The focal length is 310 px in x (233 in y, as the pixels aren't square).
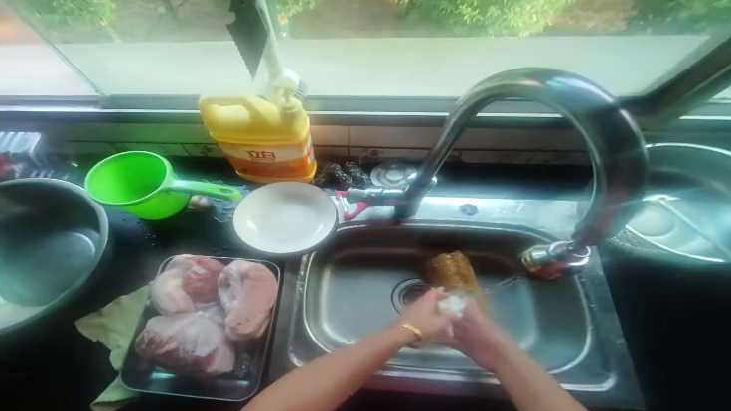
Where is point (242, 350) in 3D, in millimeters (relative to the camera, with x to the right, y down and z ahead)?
(-186, 291, 418)

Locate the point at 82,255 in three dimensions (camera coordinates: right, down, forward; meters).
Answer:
(-0.548, 0.122, 0.521)

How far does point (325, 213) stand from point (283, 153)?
0.458ft

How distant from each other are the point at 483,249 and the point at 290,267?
0.428 m

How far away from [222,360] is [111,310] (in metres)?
0.238

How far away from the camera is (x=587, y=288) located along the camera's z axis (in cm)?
52.8

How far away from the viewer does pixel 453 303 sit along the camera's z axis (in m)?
0.495

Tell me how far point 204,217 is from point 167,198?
8.3 centimetres

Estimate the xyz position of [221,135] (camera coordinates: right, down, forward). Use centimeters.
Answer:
(-21.3, -13.6, 45.8)

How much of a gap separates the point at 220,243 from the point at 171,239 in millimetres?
102

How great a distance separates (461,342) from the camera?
464 mm

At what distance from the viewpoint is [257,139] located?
46.5 cm

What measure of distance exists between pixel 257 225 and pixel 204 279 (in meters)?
0.138

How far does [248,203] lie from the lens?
19.35 inches

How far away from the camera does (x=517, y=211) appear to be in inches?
23.66

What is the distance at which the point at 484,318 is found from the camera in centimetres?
43.7

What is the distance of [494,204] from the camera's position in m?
0.607

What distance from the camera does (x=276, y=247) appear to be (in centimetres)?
48.3
